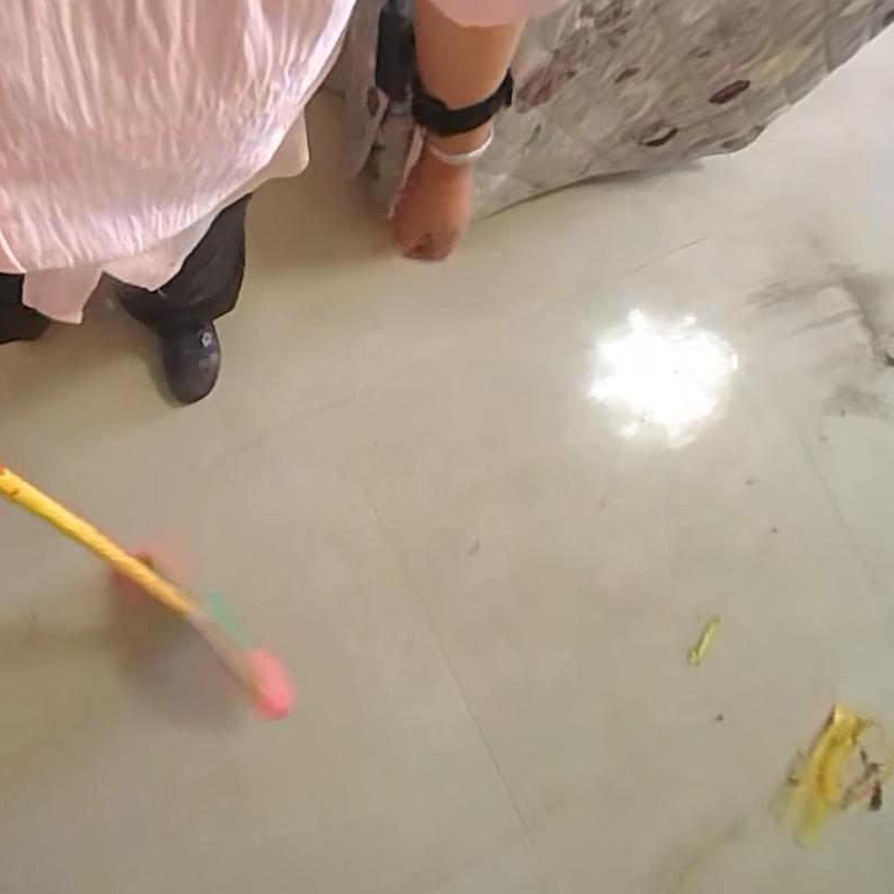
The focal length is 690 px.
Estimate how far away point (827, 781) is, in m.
1.138
